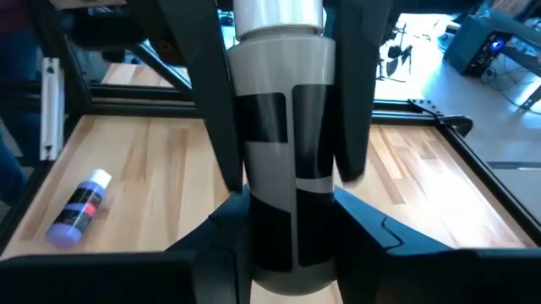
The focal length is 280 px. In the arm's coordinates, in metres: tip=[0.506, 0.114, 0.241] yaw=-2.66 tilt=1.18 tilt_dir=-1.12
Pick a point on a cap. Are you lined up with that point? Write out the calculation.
Cap: pixel (279, 15)
Where the gripper would land if lowered straight down: (296, 196)
Offset right in the image: about -0.013 m
Offset up in the image: about 0.009 m
Image right, in the arm's axes = (cos(yaw), sin(yaw)) = (cos(-2.66), sin(-2.66)) = (-0.886, -0.463)
Image up, in the arm's axes = (-sin(yaw), cos(yaw)) = (0.463, -0.886)
Move = offset right * image right + offset up * image up = -0.013 * (-0.886, -0.463) + 0.009 * (0.463, -0.886) = (0.016, -0.002) m
New position = tip + move = (0.506, 0.114) + (0.016, -0.002) = (0.522, 0.112) m
Distance to move = sqrt(0.016^2 + (-0.002)^2) = 0.016 m
Lined up (within 0.02 m)? 0.016 < 0.02, so yes
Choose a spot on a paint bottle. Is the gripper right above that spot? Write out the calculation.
Paint bottle: pixel (283, 152)
Where the gripper would land if lowered straight down: (296, 196)
Offset right in the image: about -0.009 m
Offset up in the image: about -0.011 m (as if seen from straight overhead; perspective puts the point's pixel above the landing spot)
Image right, in the arm's axes = (cos(yaw), sin(yaw)) = (cos(-2.66), sin(-2.66)) = (-0.886, -0.463)
Image up, in the arm's axes = (-sin(yaw), cos(yaw)) = (0.463, -0.886)
Move = offset right * image right + offset up * image up = -0.009 * (-0.886, -0.463) + (-0.011) * (0.463, -0.886) = (0.003, 0.014) m
New position = tip + move = (0.506, 0.114) + (0.003, 0.014) = (0.509, 0.128) m
Distance to move = sqrt(0.003^2 + 0.014^2) = 0.014 m
Lined up (within 0.02 m)? 0.014 < 0.02, so yes
